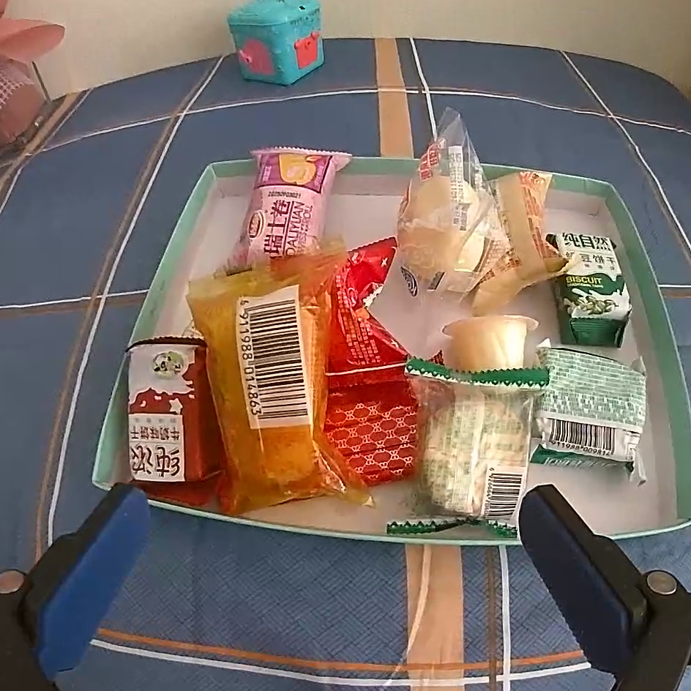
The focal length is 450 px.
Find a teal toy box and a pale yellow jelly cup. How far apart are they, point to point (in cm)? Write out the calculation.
Teal toy box: pixel (275, 31), depth ≈ 35.3 cm
Pale yellow jelly cup: pixel (478, 342), depth ≈ 20.2 cm
Difference across the image ≈ 33.0 cm
Depth difference = 35.3 − 20.2 = 15.1 cm
Total distance = √(difference across the image² + depth difference²) = √(33.0² + 15.1²) = 36.3 cm
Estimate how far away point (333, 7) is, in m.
0.428
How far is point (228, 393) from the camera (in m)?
0.169
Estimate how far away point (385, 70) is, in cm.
40.5
